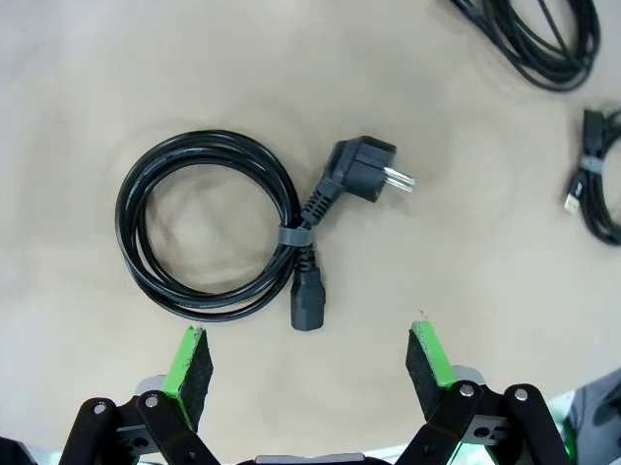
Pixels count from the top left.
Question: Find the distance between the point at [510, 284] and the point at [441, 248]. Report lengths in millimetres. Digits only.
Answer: 75

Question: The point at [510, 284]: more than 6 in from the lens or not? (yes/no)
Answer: yes

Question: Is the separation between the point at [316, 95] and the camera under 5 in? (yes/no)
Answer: no

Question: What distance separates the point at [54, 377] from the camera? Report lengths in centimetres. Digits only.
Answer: 26.3

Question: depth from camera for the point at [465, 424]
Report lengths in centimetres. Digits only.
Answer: 8.2

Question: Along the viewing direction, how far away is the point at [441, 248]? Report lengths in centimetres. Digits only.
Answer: 24.7

